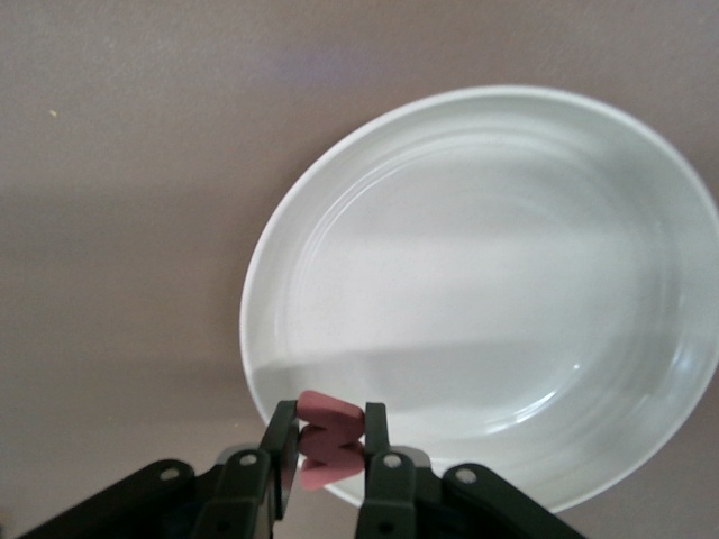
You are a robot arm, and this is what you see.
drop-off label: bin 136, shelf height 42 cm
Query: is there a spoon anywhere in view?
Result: no, there's no spoon in view.
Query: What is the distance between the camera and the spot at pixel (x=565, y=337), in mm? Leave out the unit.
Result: 201
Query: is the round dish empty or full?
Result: empty
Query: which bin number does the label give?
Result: the label gives bin 136.
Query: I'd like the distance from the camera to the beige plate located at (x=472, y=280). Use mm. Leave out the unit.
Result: 192
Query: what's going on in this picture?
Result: a black gripper is holding a small pinkish-red wavy piece at the edge of a white round dish on a plain brownish-grey surface.
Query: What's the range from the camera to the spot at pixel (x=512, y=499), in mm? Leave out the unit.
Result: 101
